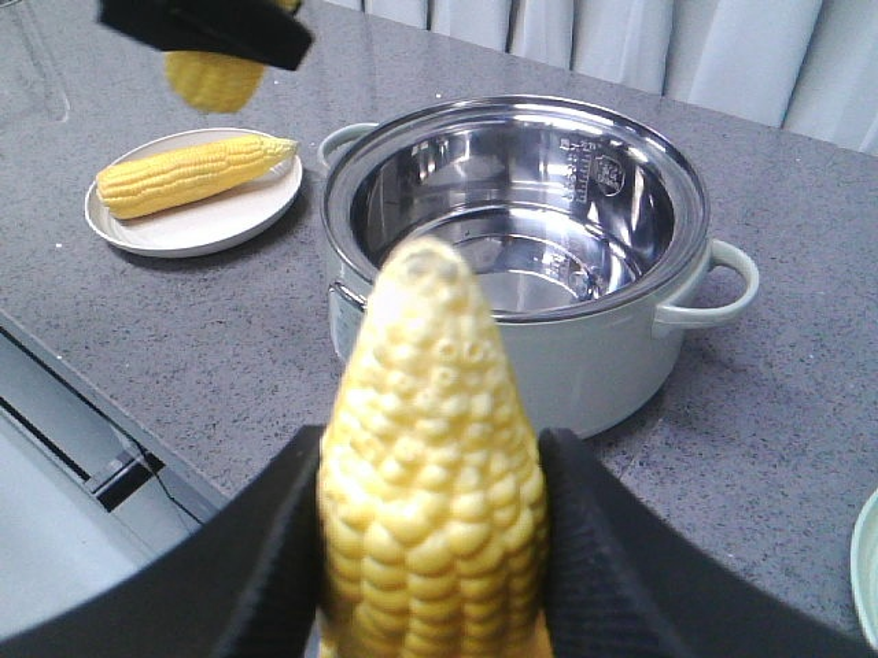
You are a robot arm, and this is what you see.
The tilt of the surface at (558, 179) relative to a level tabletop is 78°.
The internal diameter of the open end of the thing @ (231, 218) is 18 centimeters.
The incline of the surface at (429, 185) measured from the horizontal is 83°.
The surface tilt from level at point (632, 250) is 69°.
